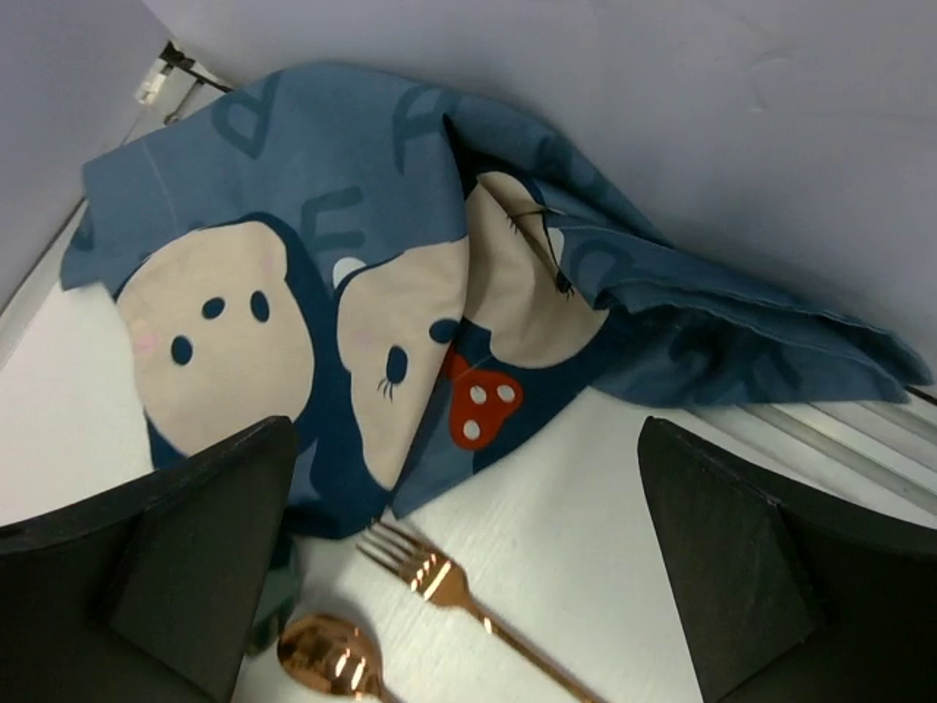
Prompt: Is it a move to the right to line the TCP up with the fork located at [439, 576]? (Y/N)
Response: N.

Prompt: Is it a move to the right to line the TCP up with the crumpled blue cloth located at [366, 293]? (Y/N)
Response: N.

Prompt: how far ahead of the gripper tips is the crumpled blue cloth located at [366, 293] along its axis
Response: The remaining forward travel before the fingers are even with the crumpled blue cloth located at [366, 293] is 126 millimetres.

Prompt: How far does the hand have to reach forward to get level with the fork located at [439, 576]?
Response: To be level with the fork located at [439, 576], the gripper must still advance 23 millimetres.

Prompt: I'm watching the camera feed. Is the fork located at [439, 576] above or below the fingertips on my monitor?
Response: In the image, the fork located at [439, 576] is below the fingertips.

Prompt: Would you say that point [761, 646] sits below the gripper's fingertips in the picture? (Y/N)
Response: Y.

